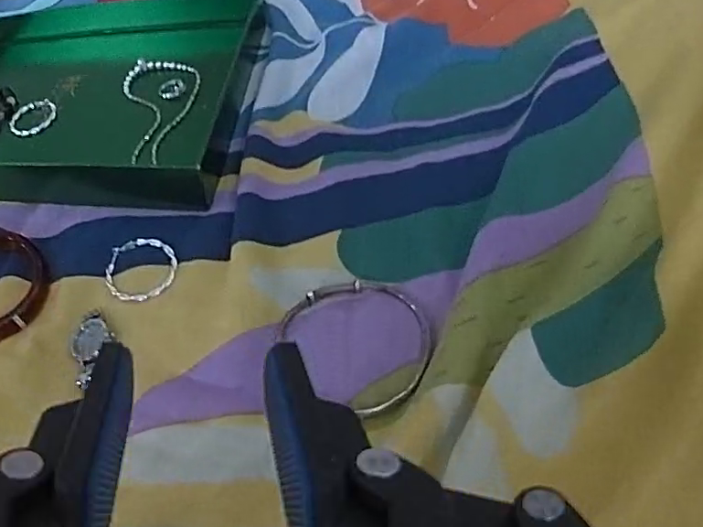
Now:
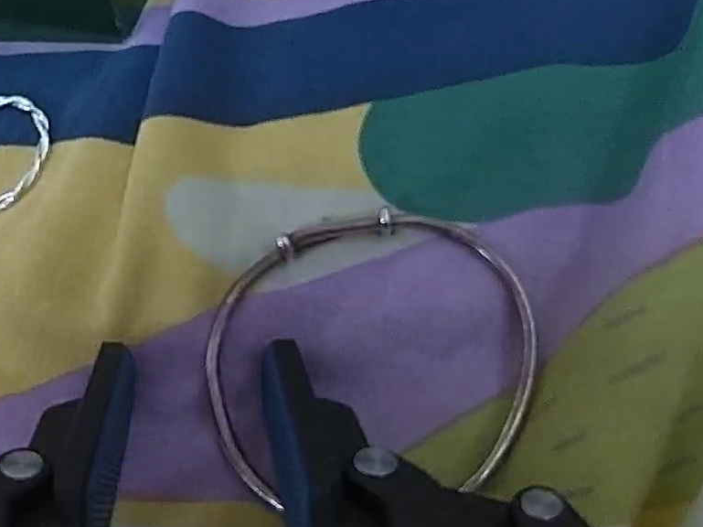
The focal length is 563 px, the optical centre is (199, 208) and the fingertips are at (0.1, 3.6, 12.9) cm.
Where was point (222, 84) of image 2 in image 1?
[270, 227]
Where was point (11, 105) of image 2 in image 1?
[149, 244]
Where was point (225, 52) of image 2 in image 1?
[269, 212]
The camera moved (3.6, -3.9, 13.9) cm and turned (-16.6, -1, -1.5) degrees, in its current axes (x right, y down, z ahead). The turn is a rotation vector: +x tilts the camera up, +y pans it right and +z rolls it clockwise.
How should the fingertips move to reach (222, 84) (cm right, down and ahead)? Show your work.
Same point in image 1: (270, 227)
Lens distortion: small
Without the rotation = (270, 227) rotated by (16.6, 1, 1.5) degrees = (284, 63)
Disparity in x = 284 - 222 = 62 px
Pixels from centre = 284 - 199 = 85 px
Depth = (focal length * move right - pixels from centre * move ahead) / disparity = (563 * 3.6 - 85 * 13.9) / 62 = (2026.8 - 1181.5) / 62 = 845.3 / 62 = 13.6 cm
Right of the camera = (x - centre x) * depth / focal length = (222 - 199) * 13.6 / 563 = 0.6 cm
Down from the camera = (y - centre y) * depth / focal length = (84 - 208) * 13.6 / 563 = -3.0 cm
From the fingertips = (right, down, depth) - fingertips = (0.6, -3.0, 13.6) - (0.1, 3.6, 12.9) = (0.5, -6.6, 0.7) cm
Is that point where the fingertips would close? no
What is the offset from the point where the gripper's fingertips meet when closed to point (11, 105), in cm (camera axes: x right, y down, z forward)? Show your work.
Same point in image 1: (149, 244)
Lens distortion: too large to triangulate
Depth by eye ~ 16.1 cm
Right of the camera ~ -5.7 cm
Down from the camera ~ -3.1 cm
From the fingertips = (right, down, depth) - fingertips = (-5.7, -3.1, 16.1) - (0.1, 3.6, 12.9) = (-5.8, -6.7, 3.2) cm
Is that point where the fingertips would close? no
